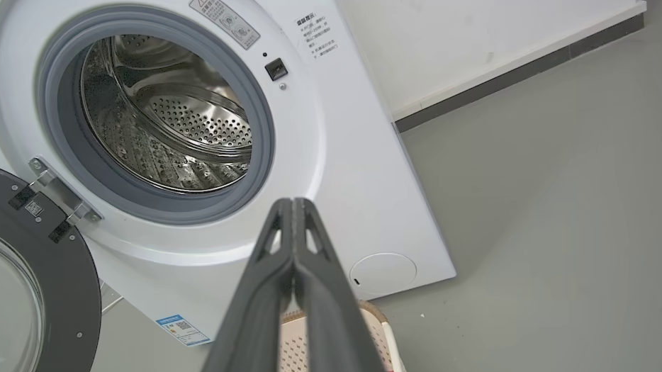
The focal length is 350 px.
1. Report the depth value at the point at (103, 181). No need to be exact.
About 53 centimeters
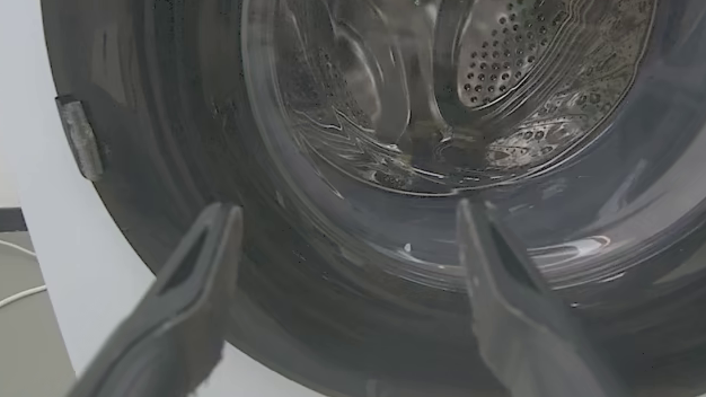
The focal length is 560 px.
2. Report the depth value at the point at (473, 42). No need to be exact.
About 38 centimeters
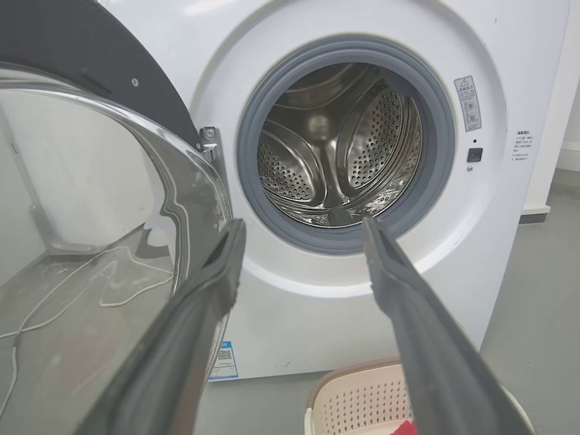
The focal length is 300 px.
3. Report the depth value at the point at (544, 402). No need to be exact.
About 55 centimeters
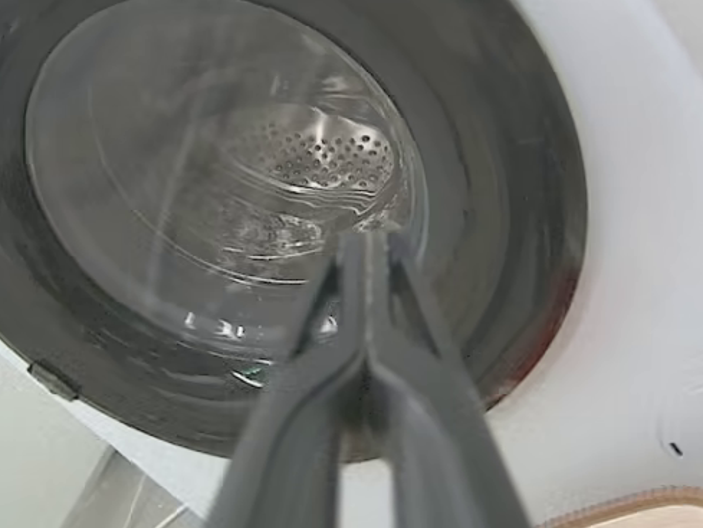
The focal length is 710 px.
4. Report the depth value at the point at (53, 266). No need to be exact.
About 59 centimeters
